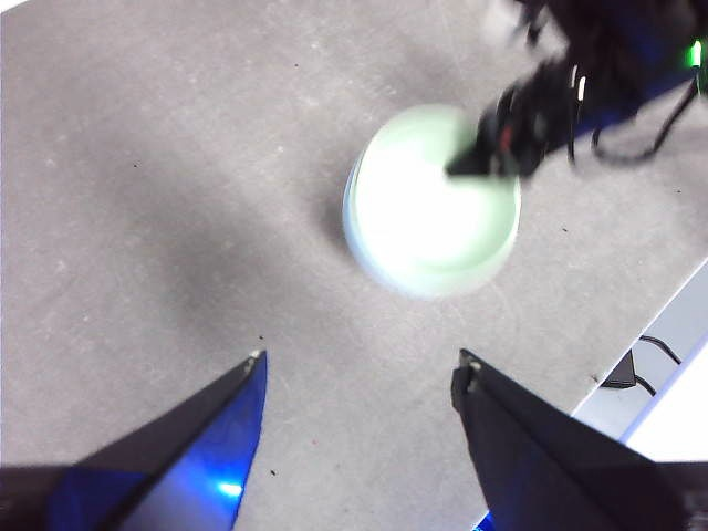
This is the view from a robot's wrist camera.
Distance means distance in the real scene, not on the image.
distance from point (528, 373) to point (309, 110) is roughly 38.6 cm
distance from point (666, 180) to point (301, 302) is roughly 45.9 cm
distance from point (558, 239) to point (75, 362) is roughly 50.8 cm
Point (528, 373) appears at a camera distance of 49.9 cm.
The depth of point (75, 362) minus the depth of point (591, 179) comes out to -12.7 cm.
